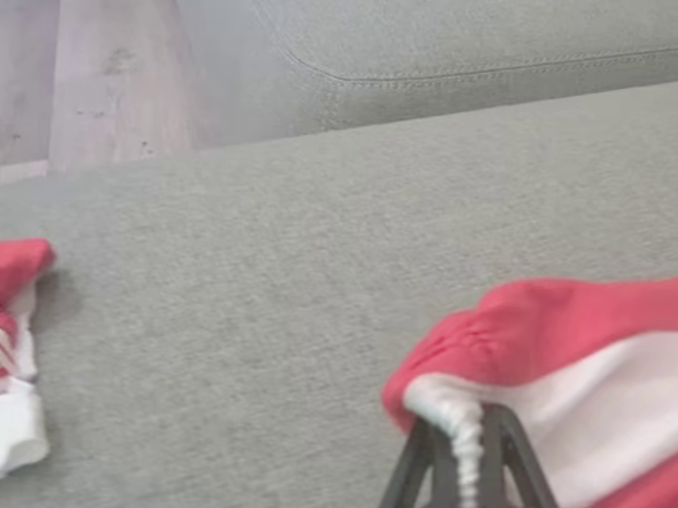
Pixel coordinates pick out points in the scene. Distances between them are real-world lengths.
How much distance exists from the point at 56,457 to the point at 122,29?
5.184 ft

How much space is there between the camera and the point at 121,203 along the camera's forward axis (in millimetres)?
302

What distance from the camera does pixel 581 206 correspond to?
10.48 inches

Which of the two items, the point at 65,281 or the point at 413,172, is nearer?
the point at 65,281

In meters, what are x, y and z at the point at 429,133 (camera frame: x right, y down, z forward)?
(0.046, -0.060, 0.344)

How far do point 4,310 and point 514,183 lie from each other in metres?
0.196

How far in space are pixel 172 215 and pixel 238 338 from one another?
3.56 inches

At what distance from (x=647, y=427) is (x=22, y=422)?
0.155m

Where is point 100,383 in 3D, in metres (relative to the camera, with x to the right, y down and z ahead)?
(-0.069, 0.039, 0.205)

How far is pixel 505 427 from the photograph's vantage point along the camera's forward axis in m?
0.091

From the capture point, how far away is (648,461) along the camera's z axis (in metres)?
0.112

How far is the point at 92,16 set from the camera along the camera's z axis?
1.694 m

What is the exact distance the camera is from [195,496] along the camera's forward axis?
6.64 inches

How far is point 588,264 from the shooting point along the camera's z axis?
0.232 m

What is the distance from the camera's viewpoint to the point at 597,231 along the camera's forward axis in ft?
0.818

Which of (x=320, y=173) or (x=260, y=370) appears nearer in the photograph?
(x=260, y=370)

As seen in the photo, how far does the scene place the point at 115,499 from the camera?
0.171 meters

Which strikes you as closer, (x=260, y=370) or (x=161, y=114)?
(x=260, y=370)

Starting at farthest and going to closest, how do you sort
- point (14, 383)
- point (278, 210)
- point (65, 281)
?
point (278, 210), point (65, 281), point (14, 383)

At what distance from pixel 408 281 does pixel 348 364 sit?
4.4 cm

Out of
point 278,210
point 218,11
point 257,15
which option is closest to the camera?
point 278,210

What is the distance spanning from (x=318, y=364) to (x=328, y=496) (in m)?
0.048

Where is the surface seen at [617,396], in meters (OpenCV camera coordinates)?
(0.055, 0.027, 0.121)
